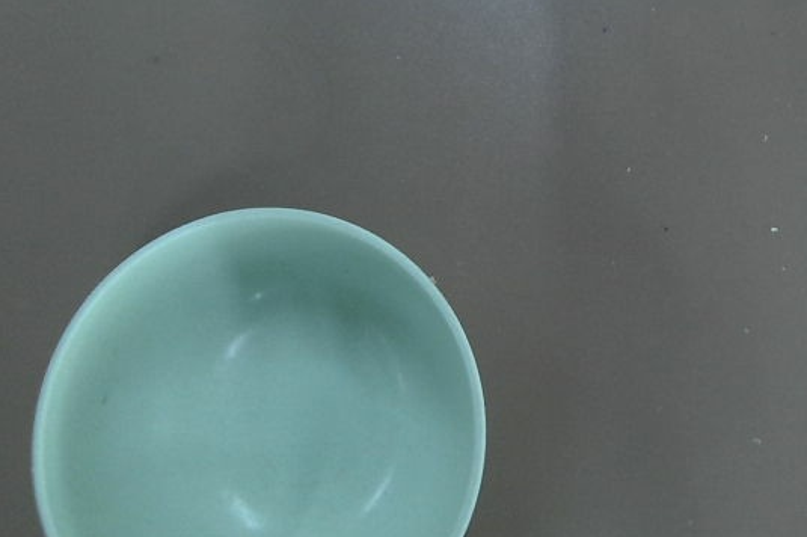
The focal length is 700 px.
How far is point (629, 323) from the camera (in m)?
0.27
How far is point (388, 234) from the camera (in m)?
0.27
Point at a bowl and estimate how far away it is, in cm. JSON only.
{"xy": [261, 395], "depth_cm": 25.5}
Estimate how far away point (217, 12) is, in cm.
28.6
